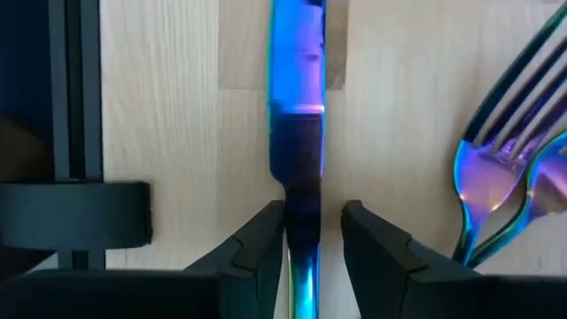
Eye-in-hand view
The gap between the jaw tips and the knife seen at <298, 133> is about 33 mm.
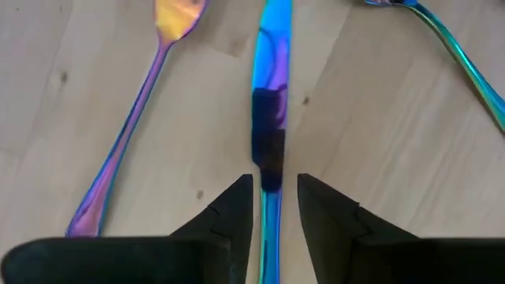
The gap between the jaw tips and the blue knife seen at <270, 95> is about 65 mm.
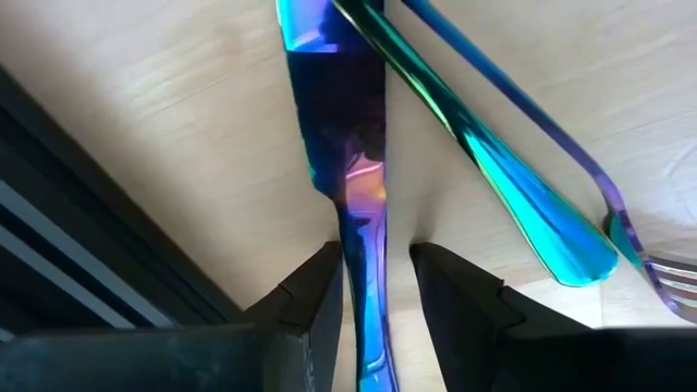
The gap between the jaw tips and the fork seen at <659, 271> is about 90 mm.
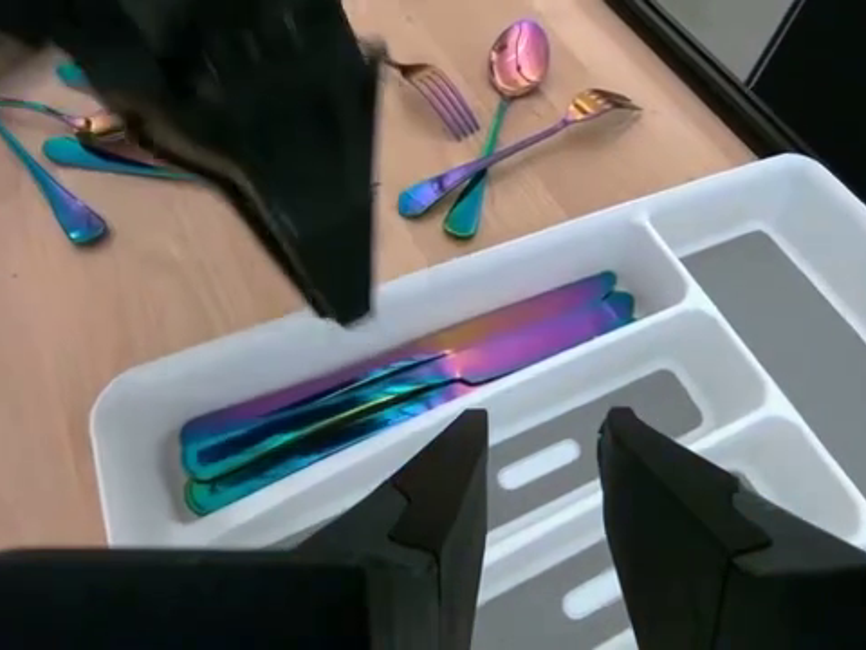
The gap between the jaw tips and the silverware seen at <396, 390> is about 176 mm.
